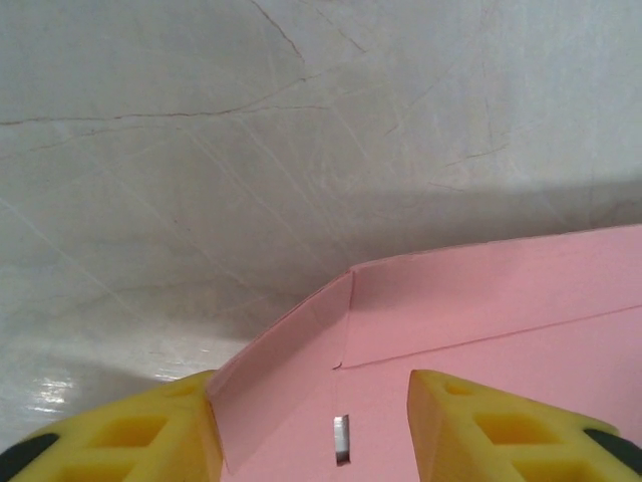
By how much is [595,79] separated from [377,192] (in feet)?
0.276

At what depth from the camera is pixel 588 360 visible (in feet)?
0.500

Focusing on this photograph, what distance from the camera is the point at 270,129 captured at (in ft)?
0.345

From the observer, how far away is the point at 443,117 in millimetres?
118

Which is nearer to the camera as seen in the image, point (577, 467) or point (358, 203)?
point (577, 467)

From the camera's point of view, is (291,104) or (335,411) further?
(335,411)

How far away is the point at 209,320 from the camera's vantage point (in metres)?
0.112

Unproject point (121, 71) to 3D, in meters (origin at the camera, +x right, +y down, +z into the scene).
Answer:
(-0.046, -0.041, 0.094)

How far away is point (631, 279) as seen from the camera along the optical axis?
143mm

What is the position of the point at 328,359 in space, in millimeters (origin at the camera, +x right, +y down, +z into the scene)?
(4, 35, 116)

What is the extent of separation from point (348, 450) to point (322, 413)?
20mm

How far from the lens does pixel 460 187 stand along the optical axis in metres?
0.124

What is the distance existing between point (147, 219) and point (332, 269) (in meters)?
0.053

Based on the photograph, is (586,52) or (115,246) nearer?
(115,246)

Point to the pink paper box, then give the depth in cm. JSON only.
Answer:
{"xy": [502, 311], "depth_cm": 13.0}

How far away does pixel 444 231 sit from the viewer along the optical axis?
0.414ft

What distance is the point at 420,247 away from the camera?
0.125 m

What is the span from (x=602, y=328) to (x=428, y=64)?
12.0 centimetres
